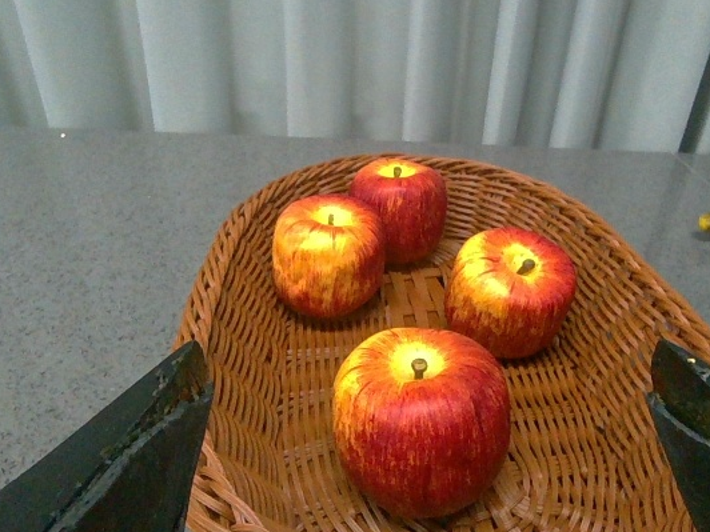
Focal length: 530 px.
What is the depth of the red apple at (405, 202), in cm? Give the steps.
Real size ≈ 7.3 cm
Edge pixels: (381, 159), (432, 249)
Apparent size = √((432 − 381)² + (249 − 159)²) = 103 px
Depth = focal length × real size ÷ apparent size = 530 × 7.3 ÷ 103 = 37.6 cm
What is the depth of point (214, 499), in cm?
17.1
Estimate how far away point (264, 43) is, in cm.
63.9
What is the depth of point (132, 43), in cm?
64.4
